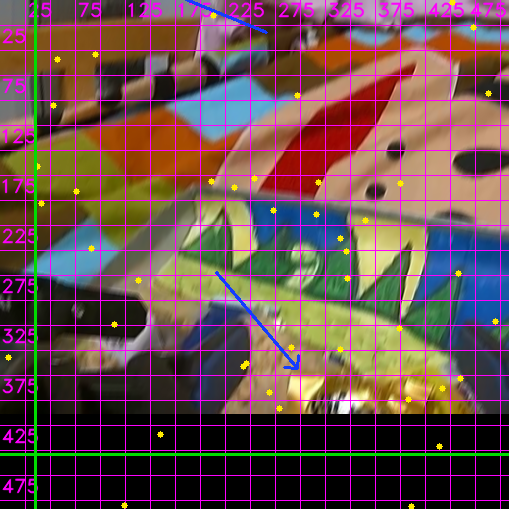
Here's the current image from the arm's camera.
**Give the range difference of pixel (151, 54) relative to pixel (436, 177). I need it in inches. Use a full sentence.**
Pixel (151, 54) sits deeper in the scene than pixel (436, 177), by 13.9 inches.

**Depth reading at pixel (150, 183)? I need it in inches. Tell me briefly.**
The depth at pixel (150, 183) is 15.1 inches.

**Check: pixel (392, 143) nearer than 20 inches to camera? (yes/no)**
Yes.

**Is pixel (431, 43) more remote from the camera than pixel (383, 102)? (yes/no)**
Yes.

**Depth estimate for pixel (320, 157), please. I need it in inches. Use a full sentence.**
The distance between the camera and pixel (320, 157) comes out to 14.7 inches.

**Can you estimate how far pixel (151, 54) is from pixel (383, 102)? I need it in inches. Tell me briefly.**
The 3D distance between pixel (383, 102) and pixel (151, 54) comes to 16.4 inches.

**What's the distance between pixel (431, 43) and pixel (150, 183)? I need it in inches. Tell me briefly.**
The distance separating pixel (431, 43) and pixel (150, 183) is roughly 11.9 inches.

